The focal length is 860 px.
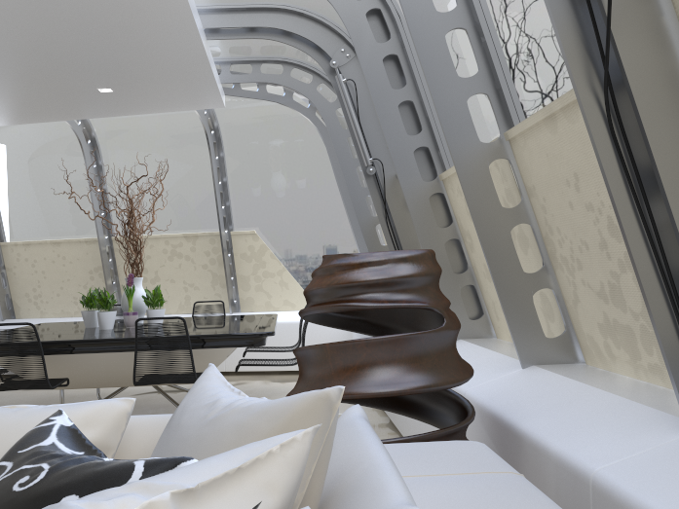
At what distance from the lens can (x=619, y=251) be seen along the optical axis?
294cm

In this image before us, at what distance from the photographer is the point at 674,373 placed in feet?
7.22

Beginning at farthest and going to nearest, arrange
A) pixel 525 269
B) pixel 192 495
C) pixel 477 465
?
1. pixel 525 269
2. pixel 477 465
3. pixel 192 495

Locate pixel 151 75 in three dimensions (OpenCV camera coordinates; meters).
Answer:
(-1.59, -1.52, 7.30)

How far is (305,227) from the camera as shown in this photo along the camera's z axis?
405 inches

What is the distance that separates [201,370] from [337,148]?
2.74m

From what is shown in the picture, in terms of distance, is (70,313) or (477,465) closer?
(477,465)

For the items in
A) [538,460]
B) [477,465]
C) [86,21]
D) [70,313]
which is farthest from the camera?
[70,313]

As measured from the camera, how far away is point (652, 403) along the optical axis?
103 inches

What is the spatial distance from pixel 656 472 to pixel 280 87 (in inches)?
309

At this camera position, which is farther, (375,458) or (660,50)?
(660,50)

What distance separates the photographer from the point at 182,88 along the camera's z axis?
7.84 m

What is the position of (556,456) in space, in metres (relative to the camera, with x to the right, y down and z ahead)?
(0.62, 0.58, 2.47)

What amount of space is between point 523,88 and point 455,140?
0.38 meters

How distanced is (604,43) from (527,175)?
1427mm

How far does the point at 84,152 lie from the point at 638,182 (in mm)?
8850

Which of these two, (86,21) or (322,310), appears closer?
(322,310)

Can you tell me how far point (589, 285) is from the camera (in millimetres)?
3331

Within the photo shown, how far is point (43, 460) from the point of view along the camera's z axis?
1.40 m

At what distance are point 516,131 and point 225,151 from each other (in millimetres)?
7015

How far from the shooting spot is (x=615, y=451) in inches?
90.0

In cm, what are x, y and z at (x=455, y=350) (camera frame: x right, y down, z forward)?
(40, 33, 300)

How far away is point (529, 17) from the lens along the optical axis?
3.21 meters
